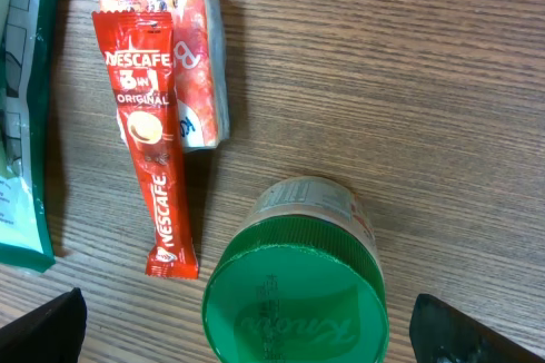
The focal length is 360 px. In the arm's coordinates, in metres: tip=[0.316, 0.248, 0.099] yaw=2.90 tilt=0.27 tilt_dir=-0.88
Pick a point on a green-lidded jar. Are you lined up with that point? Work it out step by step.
Green-lidded jar: at (294, 311)
Spot straight below the gripper: (265, 263)
Offset right in the picture ≈ 0.010 m
Offset up in the picture ≈ -0.017 m
Picture right, in the arm's axes = (cos(yaw), sin(yaw)) = (cos(2.90), sin(2.90)) = (-0.971, 0.239)
Picture up, in the arm's axes = (-sin(yaw), cos(yaw)) = (-0.239, -0.971)
Move = offset right · picture right + offset up · picture up = 0.010 · (-0.971, 0.239) + (-0.017) · (-0.239, -0.971) = (-0.006, 0.019) m
New position = tip + move = (0.316, 0.248) + (-0.006, 0.019) = (0.310, 0.267) m
Distance to move = √((-0.006)² + 0.019²) = 0.01992 m
Lined up (within 0.02 m)? 0.01992 < 0.02, so yes
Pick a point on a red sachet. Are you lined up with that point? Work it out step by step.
Red sachet: at (134, 33)
Spot straight below the gripper: (265, 263)
Offset right in the picture ≈ -0.064 m
Offset up in the picture ≈ 0.077 m
Picture right, in the arm's axes = (cos(yaw), sin(yaw)) = (cos(2.90), sin(2.90)) = (-0.971, 0.239)
Picture up, in the arm's axes = (-sin(yaw), cos(yaw)) = (-0.239, -0.971)
Move = offset right · picture right + offset up · picture up = -0.064 · (-0.971, 0.239) + 0.077 · (-0.239, -0.971) = (0.044, -0.090) m
New position = tip + move = (0.316, 0.248) + (0.044, -0.090) = (0.360, 0.158) m
Distance to move = √(0.044² + (-0.090)²) = 0.100 m
Lined up (within 0.02 m)? 0.100 ≥ 0.02, so no
